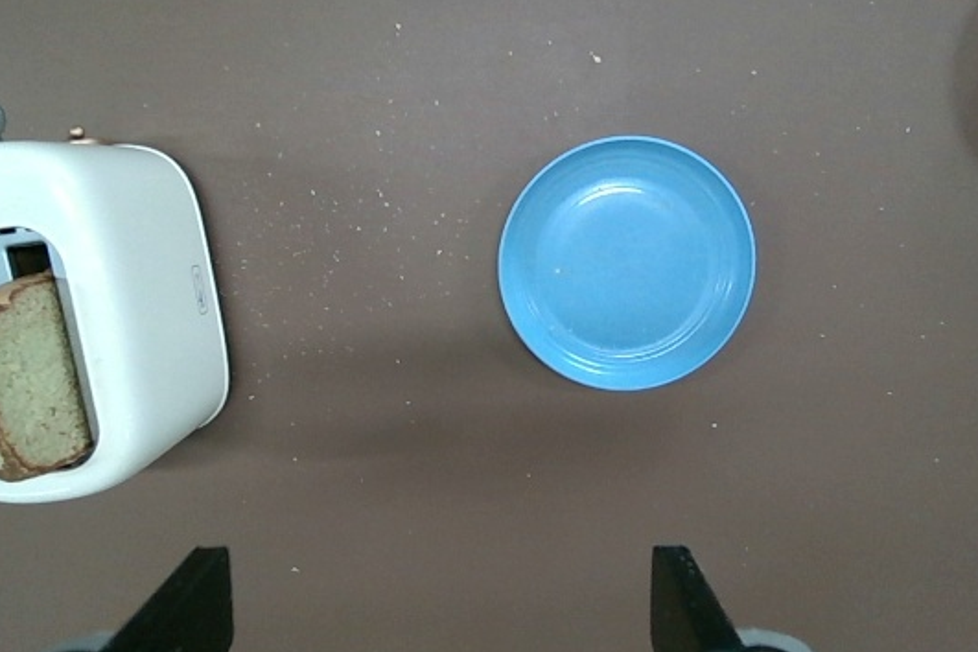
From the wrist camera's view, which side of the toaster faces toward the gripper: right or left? right
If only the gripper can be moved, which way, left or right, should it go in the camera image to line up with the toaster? left
